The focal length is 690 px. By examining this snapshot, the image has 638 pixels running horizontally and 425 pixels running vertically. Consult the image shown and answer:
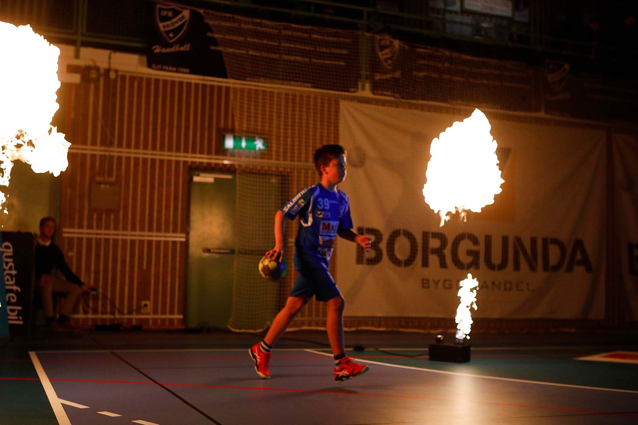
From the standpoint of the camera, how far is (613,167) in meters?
15.1

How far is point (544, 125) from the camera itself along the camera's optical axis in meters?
14.7

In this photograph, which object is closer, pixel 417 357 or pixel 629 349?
pixel 417 357

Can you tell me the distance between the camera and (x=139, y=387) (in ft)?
18.3

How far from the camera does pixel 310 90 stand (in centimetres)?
1317

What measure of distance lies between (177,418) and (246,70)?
29.8ft

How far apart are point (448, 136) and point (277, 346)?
149 inches

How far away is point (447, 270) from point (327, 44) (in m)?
4.99

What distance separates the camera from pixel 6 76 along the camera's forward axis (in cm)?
587

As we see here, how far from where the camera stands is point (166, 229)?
1230 cm

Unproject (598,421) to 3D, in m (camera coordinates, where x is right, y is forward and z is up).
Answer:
(1.79, 4.41, -1.34)

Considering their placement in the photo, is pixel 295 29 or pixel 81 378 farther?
pixel 295 29

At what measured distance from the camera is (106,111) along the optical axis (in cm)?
1198

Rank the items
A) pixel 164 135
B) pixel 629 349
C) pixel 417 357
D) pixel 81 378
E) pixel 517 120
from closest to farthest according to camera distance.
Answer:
pixel 81 378 → pixel 417 357 → pixel 629 349 → pixel 164 135 → pixel 517 120

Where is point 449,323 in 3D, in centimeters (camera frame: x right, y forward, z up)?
(259, 1362, -219)

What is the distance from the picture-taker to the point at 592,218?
1484cm

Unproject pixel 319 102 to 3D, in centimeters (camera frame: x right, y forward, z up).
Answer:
(1, 1333, 213)

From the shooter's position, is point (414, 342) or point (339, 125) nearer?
point (414, 342)

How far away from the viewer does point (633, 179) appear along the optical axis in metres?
15.2

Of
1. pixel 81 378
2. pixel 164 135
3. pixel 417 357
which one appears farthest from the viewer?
pixel 164 135

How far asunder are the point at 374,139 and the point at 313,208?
7.16m

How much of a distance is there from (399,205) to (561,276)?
155 inches

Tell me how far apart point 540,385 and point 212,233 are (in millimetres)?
7708
